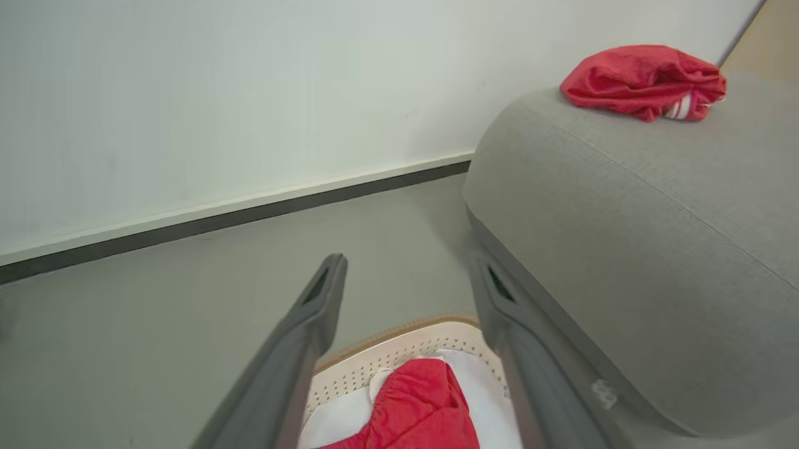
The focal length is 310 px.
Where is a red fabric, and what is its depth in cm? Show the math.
Pixel: (633, 80)
Edges: (643, 45), (643, 119)
Size in pixels = 119 - 45 = 74 px
Real size ≈ 10.3 cm
Distance = focal length · real size / size in pixels = 310 · 10.3 / 74 = 43.1 cm
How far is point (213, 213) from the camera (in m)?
0.63
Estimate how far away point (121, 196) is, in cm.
53.7
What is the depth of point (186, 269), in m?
0.59
